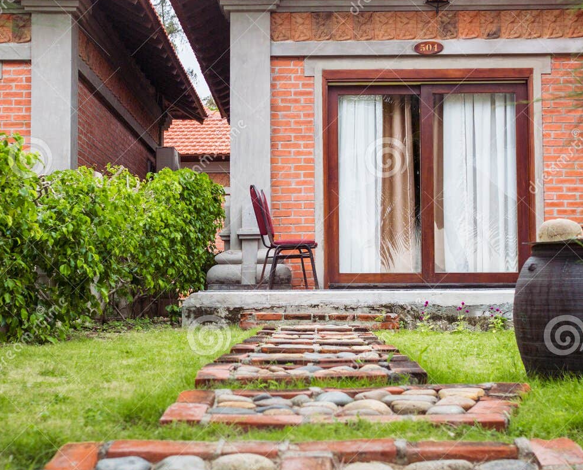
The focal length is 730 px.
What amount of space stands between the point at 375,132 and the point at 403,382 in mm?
5137

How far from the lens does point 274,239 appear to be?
761 centimetres

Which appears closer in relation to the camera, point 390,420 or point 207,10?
point 390,420

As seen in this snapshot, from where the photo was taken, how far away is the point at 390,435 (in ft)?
7.82

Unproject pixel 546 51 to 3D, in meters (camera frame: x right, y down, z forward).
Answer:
(2.71, -1.95, 7.85)

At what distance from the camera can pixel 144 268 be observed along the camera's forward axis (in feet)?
24.9

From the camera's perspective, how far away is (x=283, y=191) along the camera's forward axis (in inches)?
311

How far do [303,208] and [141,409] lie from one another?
17.3 feet

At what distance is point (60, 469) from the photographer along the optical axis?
2.06 m

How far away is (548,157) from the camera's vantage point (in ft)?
25.9

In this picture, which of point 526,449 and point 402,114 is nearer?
point 526,449

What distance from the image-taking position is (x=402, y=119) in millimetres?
8196

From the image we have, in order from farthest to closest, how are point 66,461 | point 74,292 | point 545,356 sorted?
1. point 74,292
2. point 545,356
3. point 66,461

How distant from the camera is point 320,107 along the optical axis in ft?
26.1

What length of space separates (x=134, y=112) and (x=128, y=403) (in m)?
10.3

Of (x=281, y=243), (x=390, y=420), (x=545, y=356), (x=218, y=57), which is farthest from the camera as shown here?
(x=218, y=57)

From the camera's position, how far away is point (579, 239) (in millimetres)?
3321

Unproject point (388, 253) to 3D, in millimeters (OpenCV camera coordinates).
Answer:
(1077, 206, 8129)

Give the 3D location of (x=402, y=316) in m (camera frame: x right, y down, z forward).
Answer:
(1.03, 0.76, 6.77)

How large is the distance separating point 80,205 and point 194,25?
3818 millimetres

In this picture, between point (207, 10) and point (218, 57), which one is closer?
point (207, 10)

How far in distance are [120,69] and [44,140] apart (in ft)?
10.5

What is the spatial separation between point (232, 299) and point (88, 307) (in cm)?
134
